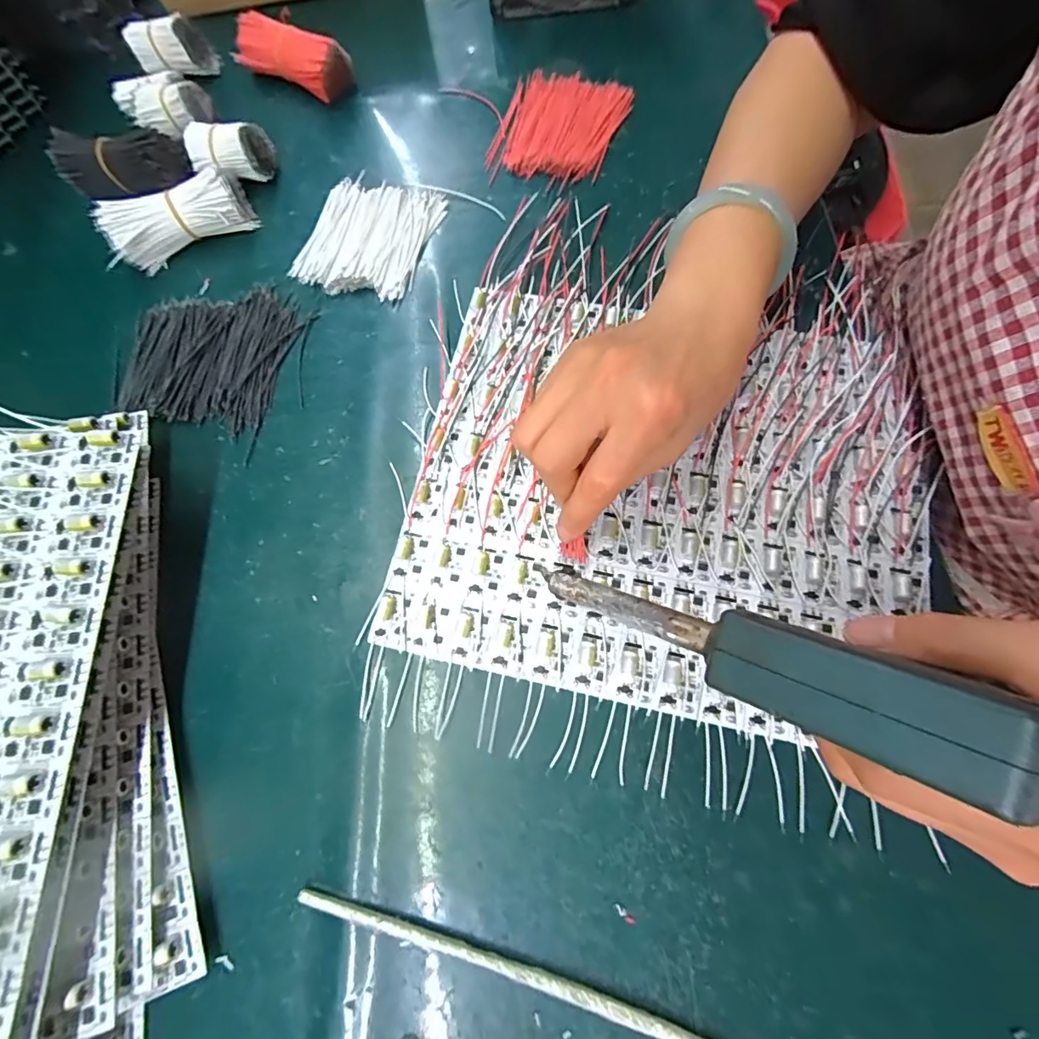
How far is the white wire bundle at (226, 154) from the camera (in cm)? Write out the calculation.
Endpoints: (183, 140), (276, 156)
Real size ≈ 6.9 cm
Apparent size = √((276 − 183)² + (156 − 140)²) = 94 px
Focal length ≈ 500 px
Distance = focal length × real size / apparent size = 500 × 6.9 / 94 = 36.7 cm
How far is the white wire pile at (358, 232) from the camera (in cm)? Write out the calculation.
Endpoints: (397, 185), (339, 294)
Real size ≈ 8.7 cm
Apparent size = √((397 − 339)² + (294 − 185)²) = 123 px
Distance = focal length × real size / apparent size = 500 × 8.7 / 123 = 35.4 cm
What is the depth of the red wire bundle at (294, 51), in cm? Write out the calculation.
Endpoints: (236, 30), (354, 82)
Real size ≈ 10.0 cm
Apparent size = √((354 − 236)² + (82 − 30)²) = 129 px
Distance = focal length × real size / apparent size = 500 × 10.0 / 129 = 38.8 cm
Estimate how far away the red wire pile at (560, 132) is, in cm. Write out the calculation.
Endpoints: (492, 177), (632, 89)
Real size ≈ 12.4 cm
Apparent size = √((632 − 492)² + (177 − 89)²) = 165 px
Distance = focal length × real size / apparent size = 500 × 12.4 / 165 = 37.6 cm
